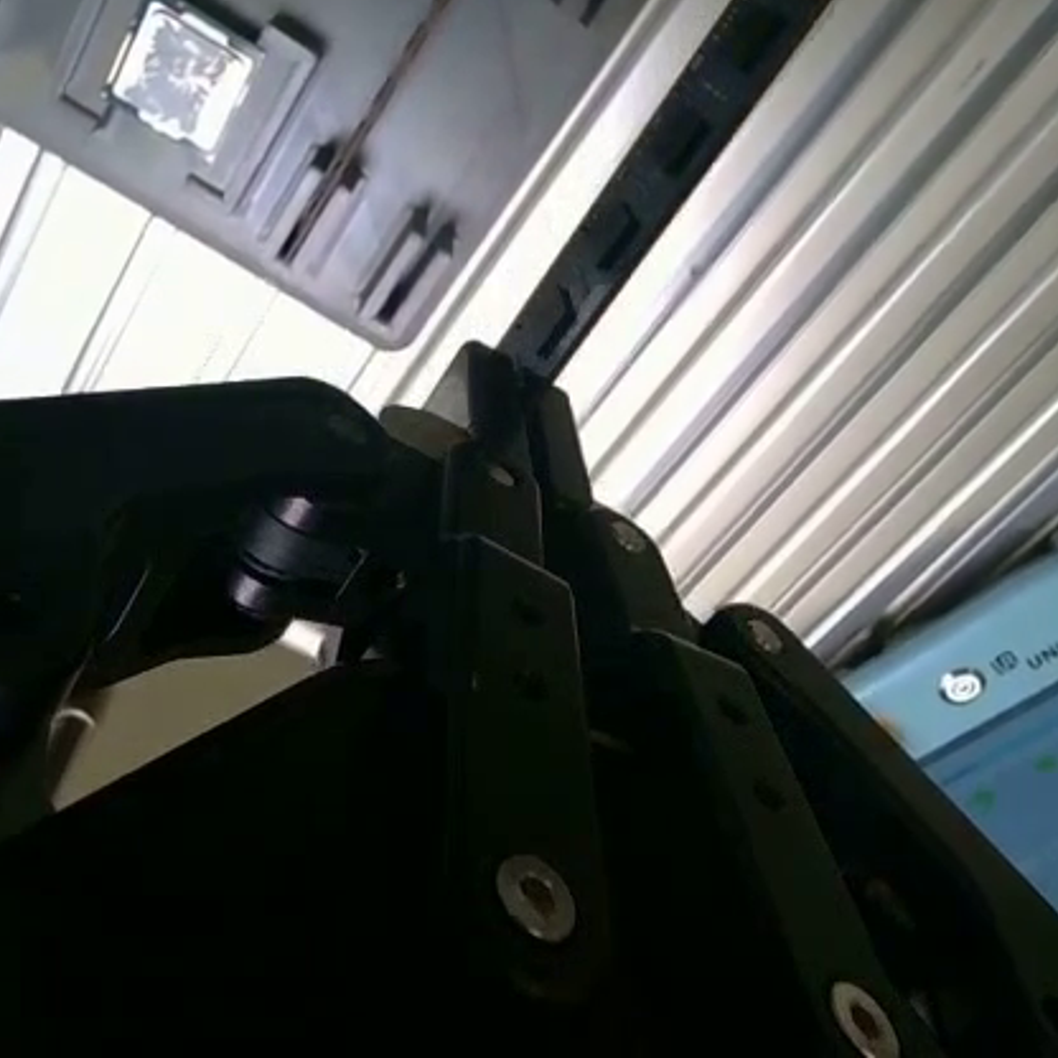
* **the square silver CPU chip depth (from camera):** 29 cm
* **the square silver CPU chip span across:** 4 cm
